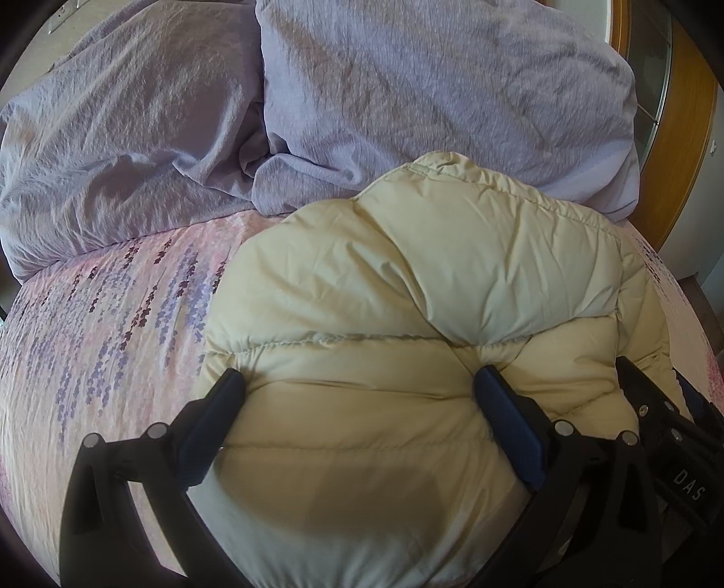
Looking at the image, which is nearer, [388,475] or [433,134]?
[388,475]

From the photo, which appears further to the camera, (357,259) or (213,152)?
(213,152)

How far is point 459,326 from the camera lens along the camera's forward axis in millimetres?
102

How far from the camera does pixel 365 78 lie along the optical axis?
0.603 ft

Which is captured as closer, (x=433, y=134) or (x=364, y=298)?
(x=364, y=298)

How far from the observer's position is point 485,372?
100 mm

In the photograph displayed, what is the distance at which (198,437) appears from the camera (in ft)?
0.22

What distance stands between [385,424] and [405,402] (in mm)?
12

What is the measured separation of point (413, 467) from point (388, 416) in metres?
0.02

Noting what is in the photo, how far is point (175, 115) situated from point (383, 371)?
11.23 inches

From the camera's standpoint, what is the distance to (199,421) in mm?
70

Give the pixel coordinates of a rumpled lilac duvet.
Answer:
[136, 149]

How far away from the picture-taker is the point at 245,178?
263 mm

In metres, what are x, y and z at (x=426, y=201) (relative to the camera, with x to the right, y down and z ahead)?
(0.025, -0.036, 0.098)

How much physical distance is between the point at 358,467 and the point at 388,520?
0.02m

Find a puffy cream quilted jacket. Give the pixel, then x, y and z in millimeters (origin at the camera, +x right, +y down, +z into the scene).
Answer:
[407, 281], at (16, -5, 96)

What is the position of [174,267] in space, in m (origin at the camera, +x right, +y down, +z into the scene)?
(-0.174, -0.028, 0.219)

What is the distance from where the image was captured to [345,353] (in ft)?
0.32

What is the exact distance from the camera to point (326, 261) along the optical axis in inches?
3.87
